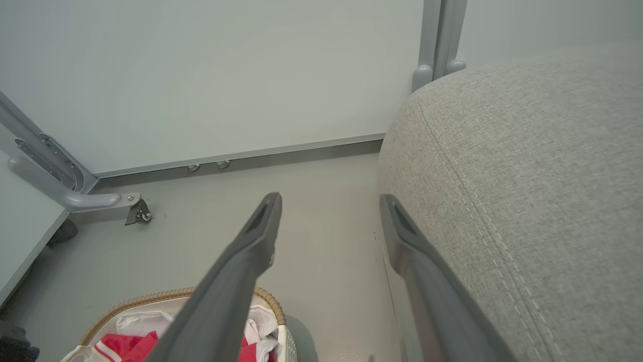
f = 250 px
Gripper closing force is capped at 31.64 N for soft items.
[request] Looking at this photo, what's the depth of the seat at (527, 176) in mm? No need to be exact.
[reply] ~155 millimetres
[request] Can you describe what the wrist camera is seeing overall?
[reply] Two dark gripper fingers point forward over a plain grey floor, with white panels on grey frames standing behind. A rounded piece covered in light fabric fills the right side. At the bottom left is a rimmed basket holding red and white fabric.
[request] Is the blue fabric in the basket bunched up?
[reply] It's bunched up, but red and white, not blue.
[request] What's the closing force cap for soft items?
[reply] 31.64 N
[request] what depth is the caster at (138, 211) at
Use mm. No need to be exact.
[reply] ~680 millimetres
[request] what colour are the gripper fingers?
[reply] They're dark grey.
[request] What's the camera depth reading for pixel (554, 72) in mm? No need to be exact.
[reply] ~210 millimetres
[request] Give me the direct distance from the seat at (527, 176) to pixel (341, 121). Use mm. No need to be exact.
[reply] ~521 millimetres
